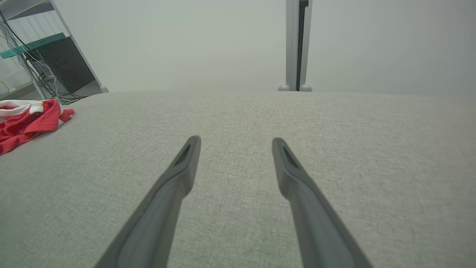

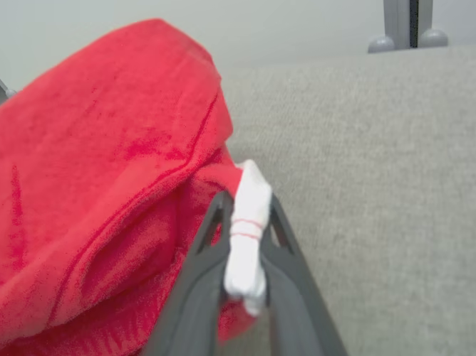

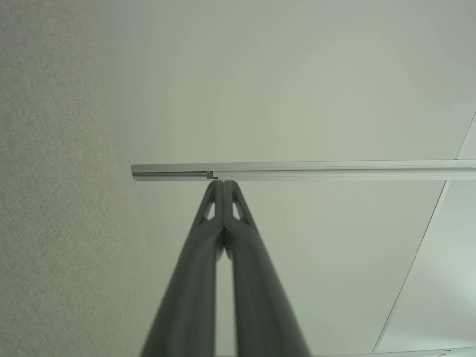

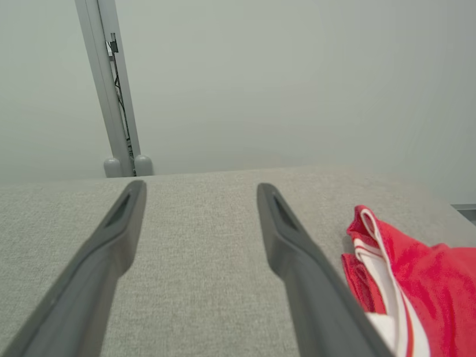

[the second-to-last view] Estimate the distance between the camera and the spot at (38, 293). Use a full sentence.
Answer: The estimated depth of the spot at (38, 293) from the camera is 19.4 cm.
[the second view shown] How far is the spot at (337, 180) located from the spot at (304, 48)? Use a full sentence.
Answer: The spot at (337, 180) and the spot at (304, 48) sit about 45.5 cm from each other.
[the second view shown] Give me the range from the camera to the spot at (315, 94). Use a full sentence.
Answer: The spot at (315, 94) lies at roughly 24.4 cm from the camera.
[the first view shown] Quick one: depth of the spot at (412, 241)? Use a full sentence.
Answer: The camera is separated from the spot at (412, 241) by 12.3 cm.
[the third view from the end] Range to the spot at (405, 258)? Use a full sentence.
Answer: From where the picture was taken, the spot at (405, 258) is about 13.1 cm away.
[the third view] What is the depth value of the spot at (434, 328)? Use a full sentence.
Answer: The range from the camera to the spot at (434, 328) is 100.4 cm.
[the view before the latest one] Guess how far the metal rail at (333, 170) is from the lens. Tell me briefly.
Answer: The metal rail at (333, 170) sits 70.5 cm from the camera.
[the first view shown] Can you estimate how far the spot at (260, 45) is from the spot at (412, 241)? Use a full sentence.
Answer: Measured point to point, the spot at (412, 241) and the spot at (260, 45) are 57.4 cm apart.
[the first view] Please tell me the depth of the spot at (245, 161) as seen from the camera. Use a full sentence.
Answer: The camera sees the spot at (245, 161) at a depth of 20.7 cm.
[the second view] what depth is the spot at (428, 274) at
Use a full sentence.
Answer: In camera coordinates, the spot at (428, 274) has a depth of 12.4 cm.
